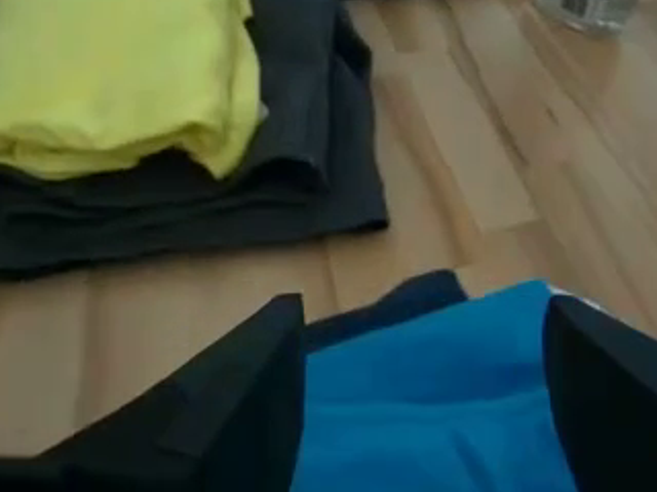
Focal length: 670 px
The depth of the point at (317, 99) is 431 mm.
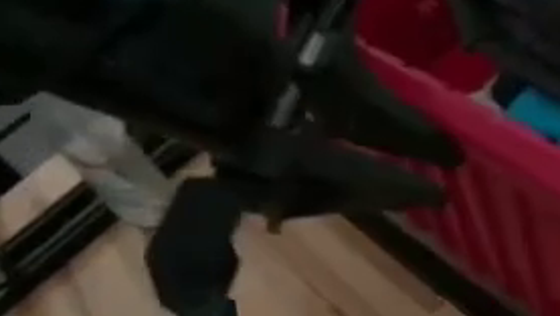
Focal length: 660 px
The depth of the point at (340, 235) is 607 mm.
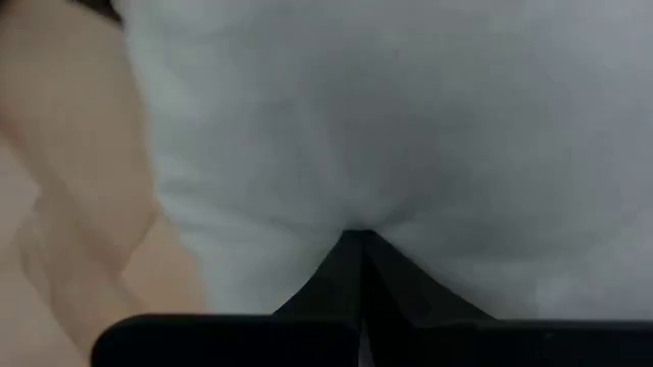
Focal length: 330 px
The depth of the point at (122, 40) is 187 mm.
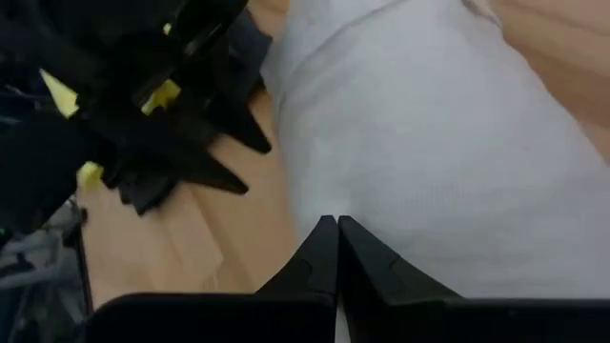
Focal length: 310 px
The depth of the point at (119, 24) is 141 mm.
